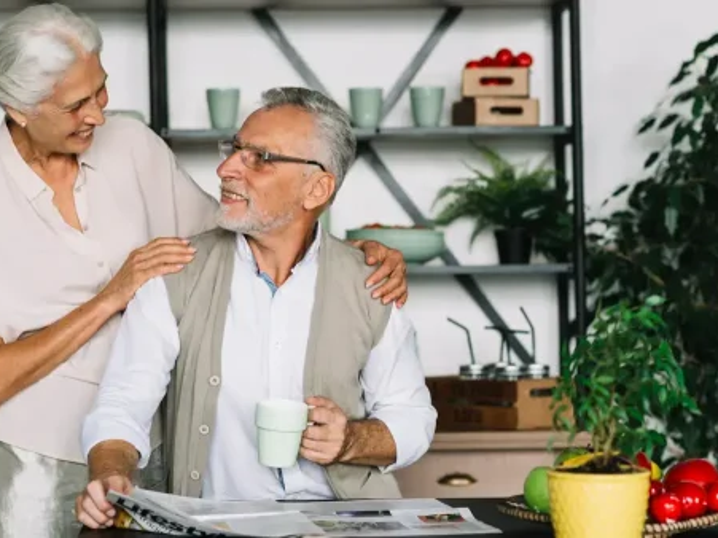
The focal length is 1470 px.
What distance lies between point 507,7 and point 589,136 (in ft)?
1.58

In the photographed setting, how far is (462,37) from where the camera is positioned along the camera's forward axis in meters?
4.56

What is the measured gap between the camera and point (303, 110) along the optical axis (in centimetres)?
267

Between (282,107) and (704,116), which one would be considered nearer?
(282,107)

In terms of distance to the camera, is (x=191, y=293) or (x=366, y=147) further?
(x=366, y=147)

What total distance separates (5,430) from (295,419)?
0.75m

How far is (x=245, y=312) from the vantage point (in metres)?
2.64

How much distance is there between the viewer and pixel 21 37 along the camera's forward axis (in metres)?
2.58

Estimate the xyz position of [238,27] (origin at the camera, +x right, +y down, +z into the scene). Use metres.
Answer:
(-0.37, -0.75, 4.53)

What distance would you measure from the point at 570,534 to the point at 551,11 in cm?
286

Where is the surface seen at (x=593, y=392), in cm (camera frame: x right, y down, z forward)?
(30, 16, 190)

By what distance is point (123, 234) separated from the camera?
2.78 m

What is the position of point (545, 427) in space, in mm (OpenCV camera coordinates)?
(523, 445, 4133)

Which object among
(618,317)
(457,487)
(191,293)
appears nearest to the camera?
(618,317)

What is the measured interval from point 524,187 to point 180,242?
1.96 m

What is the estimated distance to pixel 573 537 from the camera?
1980mm

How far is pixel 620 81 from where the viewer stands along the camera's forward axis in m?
4.64

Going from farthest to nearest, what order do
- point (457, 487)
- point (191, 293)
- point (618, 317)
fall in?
point (457, 487), point (191, 293), point (618, 317)

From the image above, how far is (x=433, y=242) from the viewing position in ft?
14.0

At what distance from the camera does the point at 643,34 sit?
4651mm

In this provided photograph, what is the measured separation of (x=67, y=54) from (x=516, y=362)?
7.66 ft

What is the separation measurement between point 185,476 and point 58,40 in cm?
80
